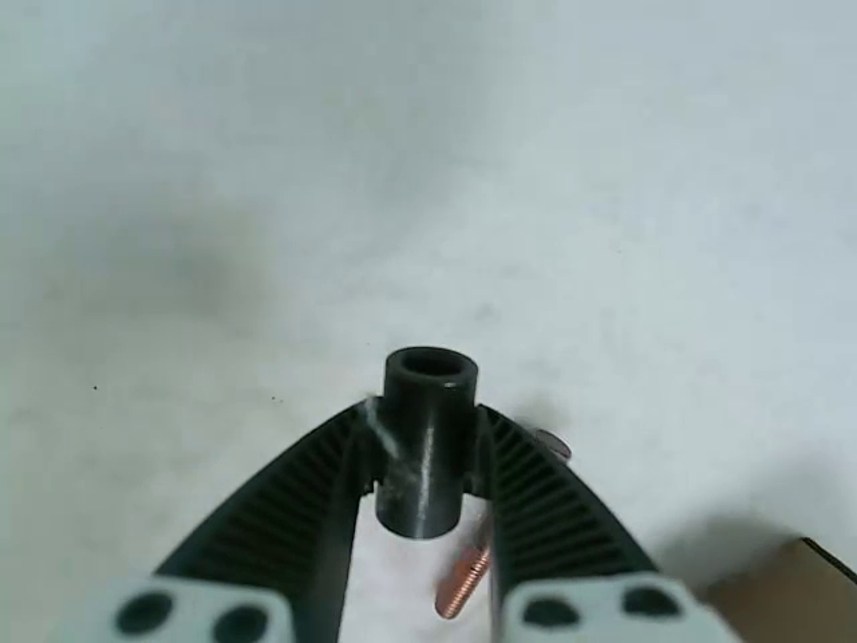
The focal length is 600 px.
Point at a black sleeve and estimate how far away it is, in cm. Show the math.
Position in the image: (429, 403)
Edge pixels: (422, 347), (422, 539)
Apparent size = 539 − 347 = 192 px
Physical size ≈ 4.0 cm
Depth = focal length × physical size / apparent size = 600 × 4.0 / 192 = 12.5 cm
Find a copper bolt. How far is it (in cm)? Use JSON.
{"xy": [462, 583], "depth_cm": 19.5}
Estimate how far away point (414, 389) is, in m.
0.117
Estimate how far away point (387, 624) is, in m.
0.208
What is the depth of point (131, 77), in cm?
15.6
